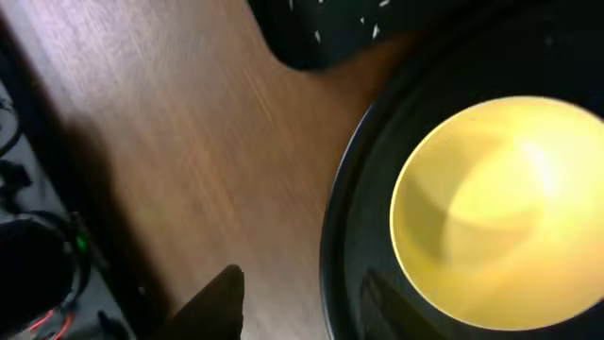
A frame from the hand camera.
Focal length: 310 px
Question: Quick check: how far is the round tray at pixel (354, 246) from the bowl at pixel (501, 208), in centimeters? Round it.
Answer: 10

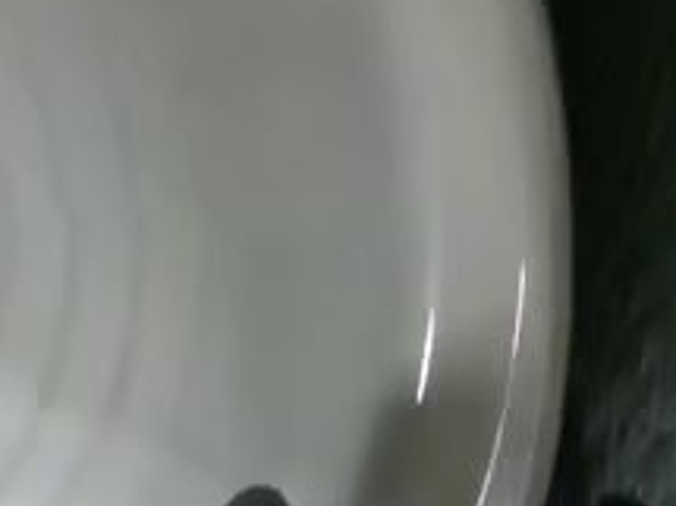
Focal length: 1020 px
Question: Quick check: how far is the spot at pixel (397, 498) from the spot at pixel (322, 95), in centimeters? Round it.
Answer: 4

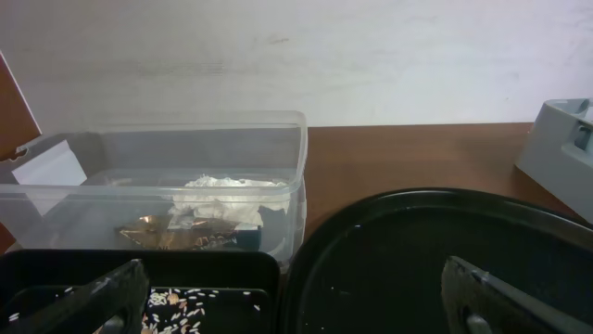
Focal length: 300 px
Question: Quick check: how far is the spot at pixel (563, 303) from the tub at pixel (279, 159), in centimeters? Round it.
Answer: 35

